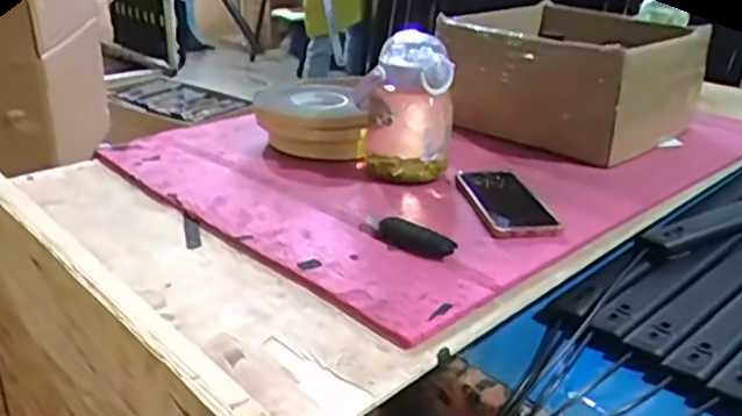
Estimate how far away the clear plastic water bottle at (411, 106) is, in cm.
84.2
